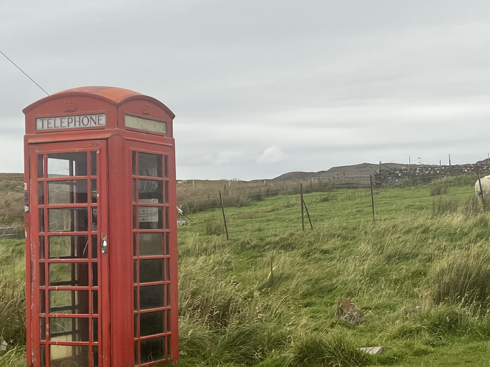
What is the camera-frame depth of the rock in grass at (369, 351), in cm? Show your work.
Opposite edges: (360, 350), (382, 348)
Real span across the line of sight ~ 26.6 cm
Span in pixels = sqrt((382 - 360)**2 + (350 - 348)**2) = 22 px
Focal length ~ 640 px
Depth = focal length * real span / span in pixels = 640 * 26.6 / 22 = 773.8 cm
